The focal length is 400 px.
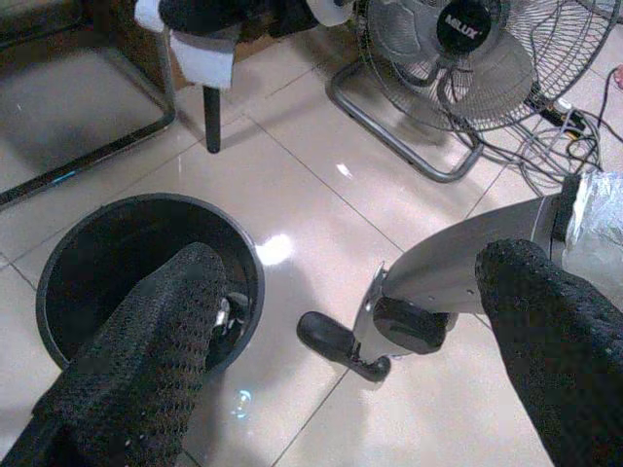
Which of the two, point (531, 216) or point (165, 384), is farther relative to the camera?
point (531, 216)

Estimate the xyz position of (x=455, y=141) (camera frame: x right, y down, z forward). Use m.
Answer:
(0.378, -0.247, 1.064)

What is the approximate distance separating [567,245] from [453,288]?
10.7cm

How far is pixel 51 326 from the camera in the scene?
0.432 m

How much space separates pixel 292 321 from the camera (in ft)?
2.452

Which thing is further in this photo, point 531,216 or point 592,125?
point 592,125

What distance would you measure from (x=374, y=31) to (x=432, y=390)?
0.750m

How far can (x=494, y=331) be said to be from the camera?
0.317 ft

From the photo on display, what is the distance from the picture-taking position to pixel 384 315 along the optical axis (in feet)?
1.430

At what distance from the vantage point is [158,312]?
6.8cm

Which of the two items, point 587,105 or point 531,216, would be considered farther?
point 587,105

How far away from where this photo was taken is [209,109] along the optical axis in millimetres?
766

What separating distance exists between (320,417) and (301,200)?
43.2 cm

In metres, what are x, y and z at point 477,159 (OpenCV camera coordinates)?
(0.424, -0.194, 1.029)

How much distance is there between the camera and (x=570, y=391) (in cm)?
6.6

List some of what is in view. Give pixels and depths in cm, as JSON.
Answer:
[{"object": "floor fan", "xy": [468, 49], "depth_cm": 75.7}]

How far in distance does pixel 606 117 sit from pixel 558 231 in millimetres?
1325

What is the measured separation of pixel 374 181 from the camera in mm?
938
